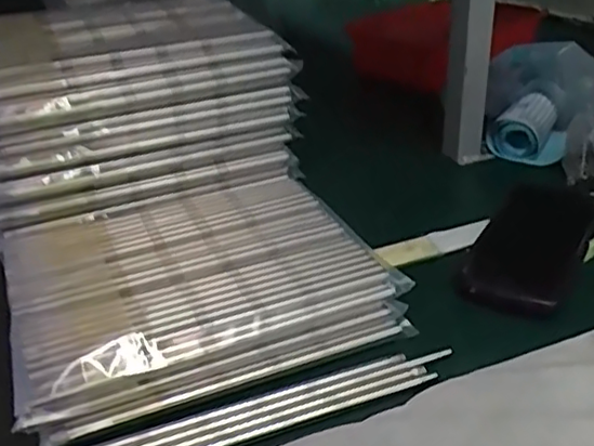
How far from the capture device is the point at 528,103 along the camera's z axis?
2.544 feet

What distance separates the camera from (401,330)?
0.47 m

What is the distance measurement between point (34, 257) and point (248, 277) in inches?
6.23

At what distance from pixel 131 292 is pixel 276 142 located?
197 millimetres

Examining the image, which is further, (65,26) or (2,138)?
(65,26)

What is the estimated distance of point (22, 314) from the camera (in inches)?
17.26

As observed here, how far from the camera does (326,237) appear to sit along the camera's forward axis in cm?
50.3

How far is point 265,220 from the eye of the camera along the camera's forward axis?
53.1 cm

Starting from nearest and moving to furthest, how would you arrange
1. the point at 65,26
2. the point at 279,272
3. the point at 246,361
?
the point at 246,361, the point at 279,272, the point at 65,26

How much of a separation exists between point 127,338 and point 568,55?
605 millimetres

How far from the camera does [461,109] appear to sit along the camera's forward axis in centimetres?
71.5

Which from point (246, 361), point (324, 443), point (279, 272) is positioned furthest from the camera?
point (279, 272)

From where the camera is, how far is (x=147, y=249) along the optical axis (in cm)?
50.3

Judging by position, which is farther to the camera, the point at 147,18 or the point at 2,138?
the point at 147,18

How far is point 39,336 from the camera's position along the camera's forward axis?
415 mm

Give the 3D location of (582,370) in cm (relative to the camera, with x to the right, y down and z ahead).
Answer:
(18.4, 9.5, 43.2)

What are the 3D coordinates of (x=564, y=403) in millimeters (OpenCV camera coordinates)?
(161, 109, 406)

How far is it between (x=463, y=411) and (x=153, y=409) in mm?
189

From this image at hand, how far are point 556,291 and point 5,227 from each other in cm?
41.9

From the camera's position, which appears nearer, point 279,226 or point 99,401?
point 99,401

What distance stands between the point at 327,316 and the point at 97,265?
0.17m

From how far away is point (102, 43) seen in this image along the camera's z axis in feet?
1.80

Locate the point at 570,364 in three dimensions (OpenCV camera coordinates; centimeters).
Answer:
(17.8, 9.2, 43.7)
